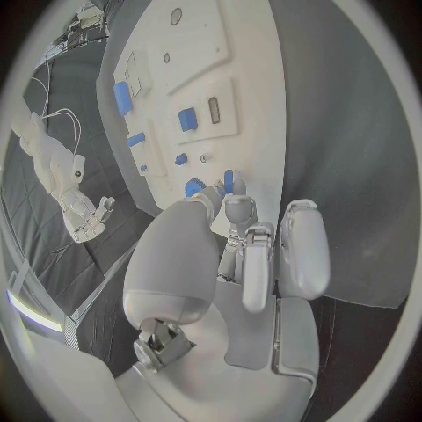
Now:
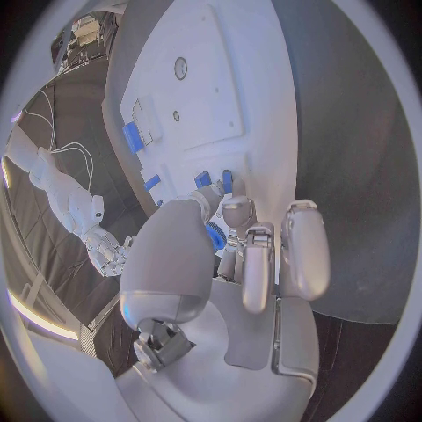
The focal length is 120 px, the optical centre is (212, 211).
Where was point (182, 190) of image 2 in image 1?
[166, 144]
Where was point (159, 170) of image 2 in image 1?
[145, 126]
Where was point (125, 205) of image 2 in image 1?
[112, 189]
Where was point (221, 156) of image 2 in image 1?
[206, 86]
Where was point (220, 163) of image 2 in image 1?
[205, 94]
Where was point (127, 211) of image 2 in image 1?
[114, 195]
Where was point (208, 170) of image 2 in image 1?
[194, 107]
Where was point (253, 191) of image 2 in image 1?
[240, 120]
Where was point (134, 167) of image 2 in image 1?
[122, 138]
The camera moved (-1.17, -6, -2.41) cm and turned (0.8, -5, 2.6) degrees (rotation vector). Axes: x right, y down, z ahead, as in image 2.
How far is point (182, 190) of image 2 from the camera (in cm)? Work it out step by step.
Match in image 1: (166, 144)
Lens distortion: too large to triangulate
Depth by eye ~ 23.6 cm
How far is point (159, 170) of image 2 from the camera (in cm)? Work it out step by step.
Match in image 1: (145, 126)
Lens distortion: too large to triangulate
Depth by eye ~ 23.3 cm
